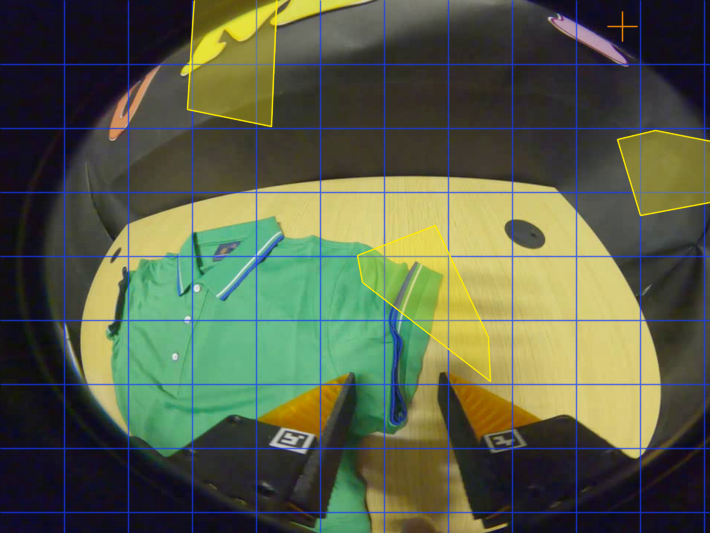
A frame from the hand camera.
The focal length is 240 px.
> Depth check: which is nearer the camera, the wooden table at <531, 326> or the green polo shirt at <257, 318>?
It's the wooden table.
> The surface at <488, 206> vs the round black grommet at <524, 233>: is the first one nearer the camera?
No
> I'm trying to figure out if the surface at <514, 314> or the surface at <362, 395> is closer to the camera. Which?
The surface at <362, 395> is in front.
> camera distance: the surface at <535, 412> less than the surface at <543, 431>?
No
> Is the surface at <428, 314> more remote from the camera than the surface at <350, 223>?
No
